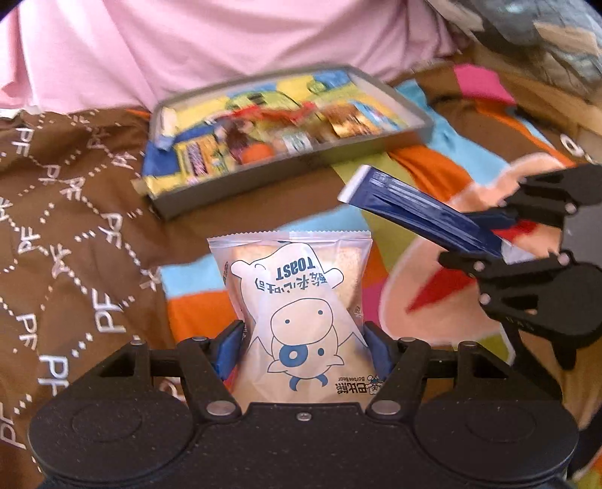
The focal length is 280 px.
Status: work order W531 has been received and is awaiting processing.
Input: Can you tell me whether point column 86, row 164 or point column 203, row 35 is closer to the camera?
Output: point column 86, row 164
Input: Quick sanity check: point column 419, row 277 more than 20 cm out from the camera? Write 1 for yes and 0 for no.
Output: 1
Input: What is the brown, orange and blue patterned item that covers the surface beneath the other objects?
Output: It is a piece of patterned fabric.
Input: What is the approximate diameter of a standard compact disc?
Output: About 12 centimetres
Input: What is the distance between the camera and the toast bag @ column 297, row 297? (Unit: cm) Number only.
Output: 13.6
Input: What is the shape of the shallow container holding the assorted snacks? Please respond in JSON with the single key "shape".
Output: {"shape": "rectangular"}
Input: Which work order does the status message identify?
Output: The status message identifies work order W531.
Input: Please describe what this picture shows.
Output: A black gripper holds a packaged item printed with a cartoon character above a colourful patterned cloth, while a second black gripper holds a blue packet and a container of assorted items rests behind them.
